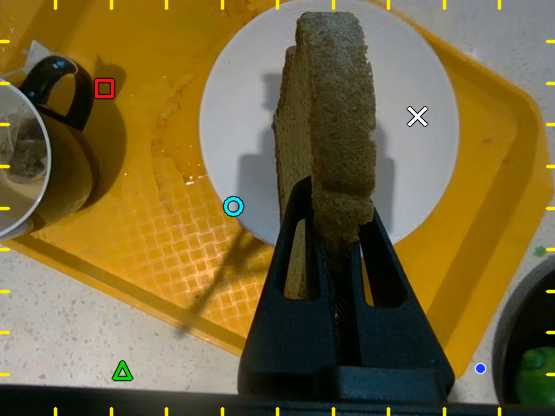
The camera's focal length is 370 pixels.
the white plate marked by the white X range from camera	290 mm
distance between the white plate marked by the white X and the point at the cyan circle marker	162 mm
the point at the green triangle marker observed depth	298 mm
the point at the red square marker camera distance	287 mm
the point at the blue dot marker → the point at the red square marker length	394 mm
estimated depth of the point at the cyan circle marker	281 mm
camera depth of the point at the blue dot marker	321 mm
